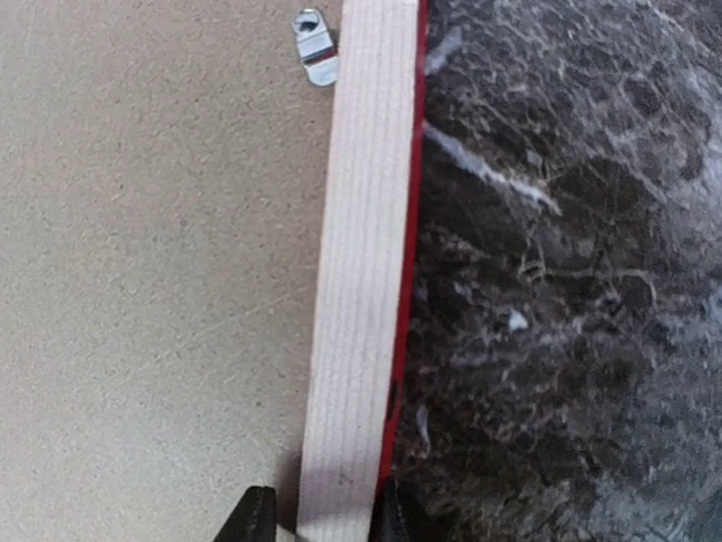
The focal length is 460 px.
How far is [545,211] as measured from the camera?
0.10 meters

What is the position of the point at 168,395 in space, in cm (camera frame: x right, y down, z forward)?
(-4.8, 3.1, 10.6)

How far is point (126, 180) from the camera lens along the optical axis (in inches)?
4.34

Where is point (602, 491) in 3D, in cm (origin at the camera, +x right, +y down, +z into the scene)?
(5.8, 5.2, 9.1)

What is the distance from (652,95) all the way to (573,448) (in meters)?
0.09

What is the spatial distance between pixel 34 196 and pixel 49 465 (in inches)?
3.35

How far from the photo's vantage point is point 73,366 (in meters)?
0.11

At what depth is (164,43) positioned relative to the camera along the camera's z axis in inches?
4.36

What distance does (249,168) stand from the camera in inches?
4.11

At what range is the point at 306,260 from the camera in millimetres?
101

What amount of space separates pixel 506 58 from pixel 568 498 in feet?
0.34

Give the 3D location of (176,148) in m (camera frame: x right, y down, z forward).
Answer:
(-0.046, -0.031, 0.108)

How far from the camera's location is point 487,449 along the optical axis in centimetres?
9.8

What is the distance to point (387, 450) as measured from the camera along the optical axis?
0.10m

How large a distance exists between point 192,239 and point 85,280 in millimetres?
37

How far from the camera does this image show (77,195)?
113mm

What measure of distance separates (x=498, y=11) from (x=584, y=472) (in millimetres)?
112

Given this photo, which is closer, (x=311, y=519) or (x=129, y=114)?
(x=311, y=519)
